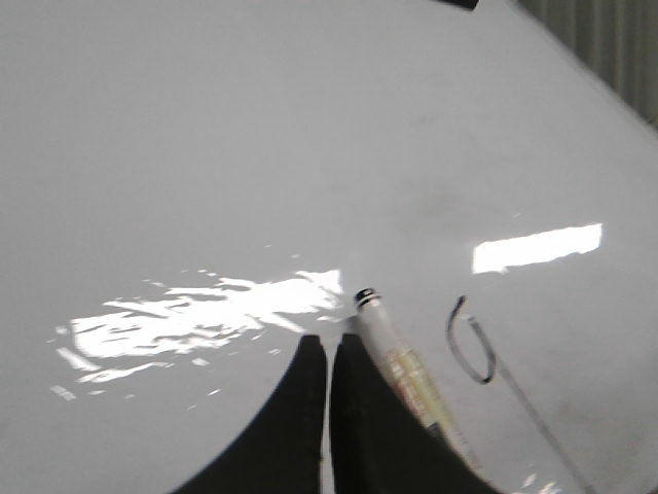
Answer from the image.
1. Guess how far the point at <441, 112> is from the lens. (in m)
Maybe 0.488 m.
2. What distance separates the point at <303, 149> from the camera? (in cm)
Depth: 38.2 cm.
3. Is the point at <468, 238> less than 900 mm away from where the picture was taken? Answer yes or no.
Yes.
